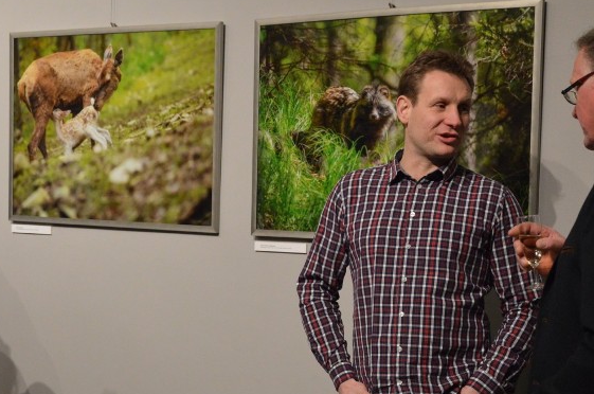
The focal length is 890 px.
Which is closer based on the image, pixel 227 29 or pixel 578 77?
pixel 578 77

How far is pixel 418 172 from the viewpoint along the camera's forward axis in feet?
8.73

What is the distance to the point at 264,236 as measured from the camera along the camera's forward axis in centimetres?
365

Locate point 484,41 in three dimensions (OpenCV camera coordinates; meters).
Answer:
(0.68, -0.56, 3.24)

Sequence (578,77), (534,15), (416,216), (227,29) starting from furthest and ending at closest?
(227,29)
(534,15)
(416,216)
(578,77)

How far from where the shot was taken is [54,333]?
4141 millimetres

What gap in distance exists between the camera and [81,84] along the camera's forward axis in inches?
159

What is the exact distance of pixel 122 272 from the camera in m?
3.98

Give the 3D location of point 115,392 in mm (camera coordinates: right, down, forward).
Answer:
(-815, 879, 3997)

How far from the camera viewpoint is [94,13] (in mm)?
4056

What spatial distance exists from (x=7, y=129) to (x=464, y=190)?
249cm

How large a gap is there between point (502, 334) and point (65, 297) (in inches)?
90.5

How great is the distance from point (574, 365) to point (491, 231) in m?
0.84

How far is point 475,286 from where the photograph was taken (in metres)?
2.58

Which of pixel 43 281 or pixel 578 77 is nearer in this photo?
pixel 578 77

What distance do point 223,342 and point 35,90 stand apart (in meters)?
1.47

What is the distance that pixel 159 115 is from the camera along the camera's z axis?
388 centimetres

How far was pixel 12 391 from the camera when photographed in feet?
13.9

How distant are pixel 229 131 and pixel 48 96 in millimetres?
938

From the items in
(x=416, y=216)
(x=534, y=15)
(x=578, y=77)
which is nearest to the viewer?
(x=578, y=77)

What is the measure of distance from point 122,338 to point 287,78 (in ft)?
4.57

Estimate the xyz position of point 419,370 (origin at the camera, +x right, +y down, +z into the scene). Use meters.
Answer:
(0.35, 0.49, 2.48)
